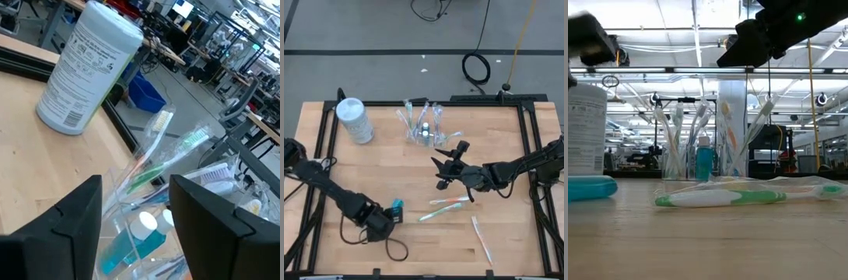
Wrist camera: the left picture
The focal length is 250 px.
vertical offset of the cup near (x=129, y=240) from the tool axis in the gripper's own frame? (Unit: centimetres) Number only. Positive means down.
13.8
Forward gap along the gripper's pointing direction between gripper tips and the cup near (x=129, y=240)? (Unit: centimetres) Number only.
11.9
